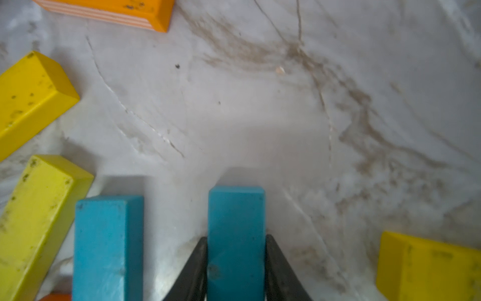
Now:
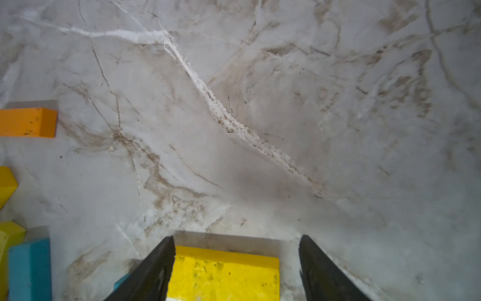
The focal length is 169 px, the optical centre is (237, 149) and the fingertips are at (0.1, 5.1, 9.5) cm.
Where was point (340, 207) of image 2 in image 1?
out of view
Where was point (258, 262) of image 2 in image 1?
out of view
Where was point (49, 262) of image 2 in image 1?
[142, 236]
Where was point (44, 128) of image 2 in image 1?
[164, 8]
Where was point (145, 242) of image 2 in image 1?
[337, 222]
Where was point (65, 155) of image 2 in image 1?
[187, 65]
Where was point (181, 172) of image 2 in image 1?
[408, 127]
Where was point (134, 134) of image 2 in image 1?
[326, 55]
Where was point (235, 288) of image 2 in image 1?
out of view
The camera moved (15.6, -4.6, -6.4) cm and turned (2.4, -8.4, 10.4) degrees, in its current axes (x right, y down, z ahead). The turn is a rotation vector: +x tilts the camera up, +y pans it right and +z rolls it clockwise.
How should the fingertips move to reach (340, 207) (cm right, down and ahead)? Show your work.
Match in image 1: out of view, so can't triangulate
Estimated depth ≈ 11.8 cm
Right of the camera ≈ 7.2 cm
Down from the camera ≈ 3.8 cm
From the fingertips = (right, down, depth) − fingertips = (7.2, 3.8, 11.8) − (0.1, 5.1, 9.5) = (7.1, -1.3, 2.3) cm
Would closing now pinch that exact spot? no
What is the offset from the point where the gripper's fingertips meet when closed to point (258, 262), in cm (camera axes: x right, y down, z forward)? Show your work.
Match in image 1: out of view, so can't triangulate
Estimated depth ≈ 11.8 cm
Right of the camera ≈ 1.5 cm
Down from the camera ≈ 7.4 cm
From the fingertips = (right, down, depth) − fingertips = (1.5, 7.4, 11.8) − (0.1, 5.1, 9.5) = (1.4, 2.3, 2.3) cm
Would closing now pinch that exact spot? no
